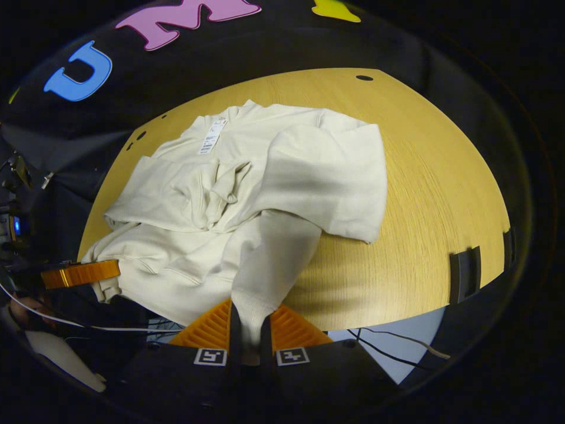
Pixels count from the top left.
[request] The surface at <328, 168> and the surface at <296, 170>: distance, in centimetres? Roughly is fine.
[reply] 5 cm.
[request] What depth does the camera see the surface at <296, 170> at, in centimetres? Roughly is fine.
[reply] 24 cm.
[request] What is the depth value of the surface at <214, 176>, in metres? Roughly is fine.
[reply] 0.26 m.
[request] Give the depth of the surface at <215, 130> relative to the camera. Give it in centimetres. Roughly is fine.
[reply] 37 cm.
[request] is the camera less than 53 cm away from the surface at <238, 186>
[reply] Yes.
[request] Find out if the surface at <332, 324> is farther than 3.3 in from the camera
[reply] Yes.
